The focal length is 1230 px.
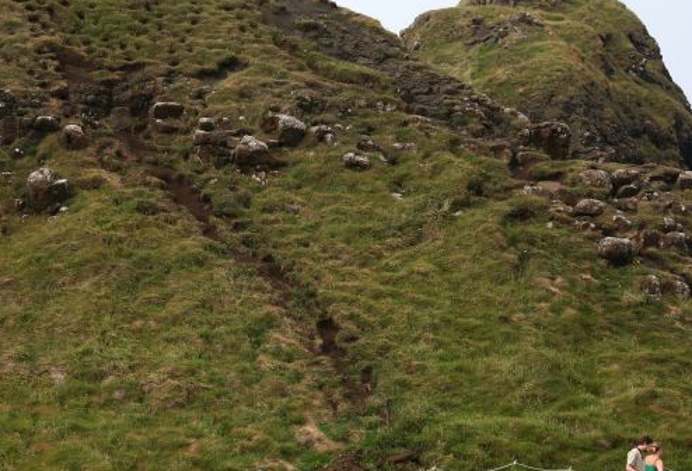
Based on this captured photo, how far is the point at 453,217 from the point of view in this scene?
4614cm

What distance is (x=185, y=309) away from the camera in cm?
4033

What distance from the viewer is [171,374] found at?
1464 inches

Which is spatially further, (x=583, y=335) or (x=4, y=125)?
(x=4, y=125)

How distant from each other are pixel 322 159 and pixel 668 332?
1632cm

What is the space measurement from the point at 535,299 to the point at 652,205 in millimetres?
9449

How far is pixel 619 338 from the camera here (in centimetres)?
3974

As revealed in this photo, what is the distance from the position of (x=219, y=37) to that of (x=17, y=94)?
38.1 feet

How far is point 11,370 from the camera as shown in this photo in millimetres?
37565

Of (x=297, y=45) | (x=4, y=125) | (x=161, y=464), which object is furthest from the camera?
(x=297, y=45)

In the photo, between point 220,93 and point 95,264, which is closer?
point 95,264

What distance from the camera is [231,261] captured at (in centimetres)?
4336

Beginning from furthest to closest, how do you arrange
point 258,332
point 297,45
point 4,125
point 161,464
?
1. point 297,45
2. point 4,125
3. point 258,332
4. point 161,464

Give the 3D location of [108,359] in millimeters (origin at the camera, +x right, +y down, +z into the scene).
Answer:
(-7338, 3822, 37930)

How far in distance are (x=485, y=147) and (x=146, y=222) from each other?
1544cm

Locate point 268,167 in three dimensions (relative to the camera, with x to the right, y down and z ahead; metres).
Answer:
(-3.19, -2.79, 50.09)

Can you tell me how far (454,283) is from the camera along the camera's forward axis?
4242cm

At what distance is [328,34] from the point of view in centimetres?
6242

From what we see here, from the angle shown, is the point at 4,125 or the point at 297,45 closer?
the point at 4,125

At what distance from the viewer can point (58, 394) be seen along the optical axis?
3634 centimetres

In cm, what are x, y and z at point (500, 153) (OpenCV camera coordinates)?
(654, -348, 5199)

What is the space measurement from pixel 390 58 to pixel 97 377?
29.1 m

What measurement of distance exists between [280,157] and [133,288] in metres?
11.3
